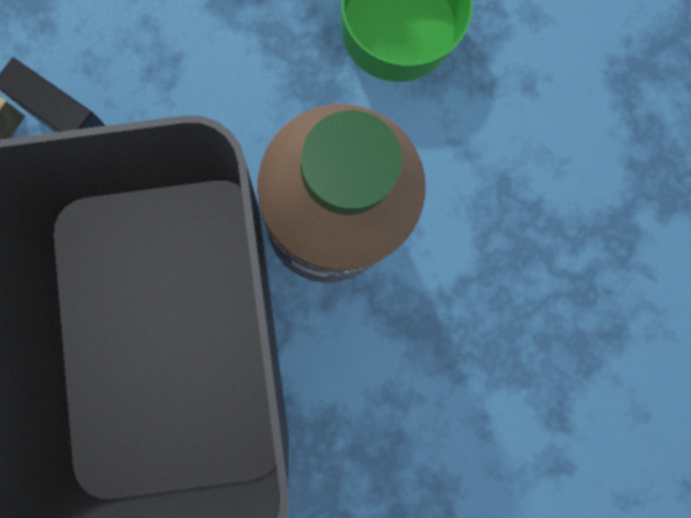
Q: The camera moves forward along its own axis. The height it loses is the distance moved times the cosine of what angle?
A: 7°.
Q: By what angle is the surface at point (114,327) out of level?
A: 0°.
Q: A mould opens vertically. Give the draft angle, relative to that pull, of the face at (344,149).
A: 90°.
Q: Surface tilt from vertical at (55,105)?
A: 90°.
